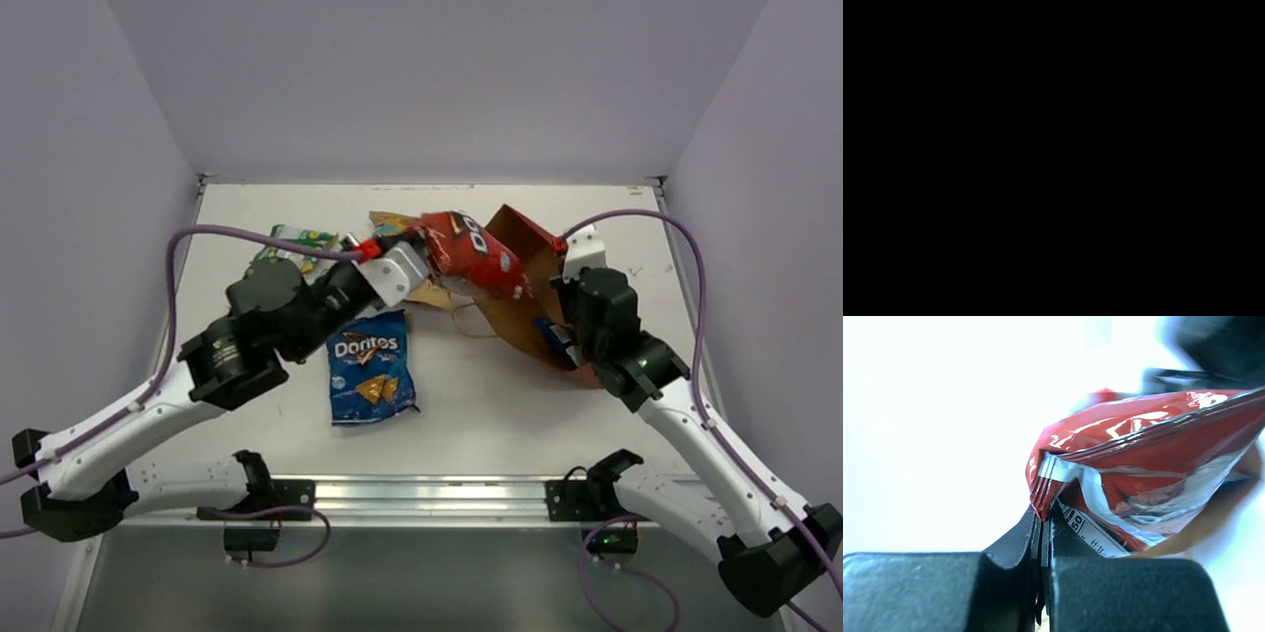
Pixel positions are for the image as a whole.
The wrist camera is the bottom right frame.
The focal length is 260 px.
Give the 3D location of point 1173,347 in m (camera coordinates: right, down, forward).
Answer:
(0.085, -0.096, 0.189)

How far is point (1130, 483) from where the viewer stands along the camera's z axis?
0.11 m

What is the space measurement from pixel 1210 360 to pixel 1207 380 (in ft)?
0.08

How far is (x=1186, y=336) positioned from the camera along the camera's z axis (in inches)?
6.96

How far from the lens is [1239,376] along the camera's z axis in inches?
7.34

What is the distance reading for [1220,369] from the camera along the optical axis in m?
0.19

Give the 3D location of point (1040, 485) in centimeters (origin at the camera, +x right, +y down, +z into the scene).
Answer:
(-0.7, 0.4, 10.8)

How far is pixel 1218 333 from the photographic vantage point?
0.549ft

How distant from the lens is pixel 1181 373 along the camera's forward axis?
227 millimetres

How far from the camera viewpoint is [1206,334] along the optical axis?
6.68 inches

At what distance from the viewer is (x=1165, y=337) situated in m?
0.19
